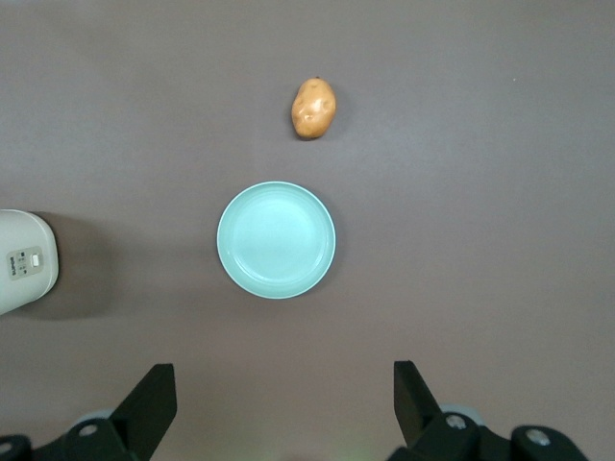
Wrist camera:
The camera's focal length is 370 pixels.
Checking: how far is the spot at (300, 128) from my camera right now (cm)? 58.3 centimetres
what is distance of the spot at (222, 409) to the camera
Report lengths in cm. 68.0 centimetres
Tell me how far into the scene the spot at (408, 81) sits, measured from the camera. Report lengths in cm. 61.0 centimetres
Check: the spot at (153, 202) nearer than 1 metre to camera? yes
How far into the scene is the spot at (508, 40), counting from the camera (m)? 0.601 metres
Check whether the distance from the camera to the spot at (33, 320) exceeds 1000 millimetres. no
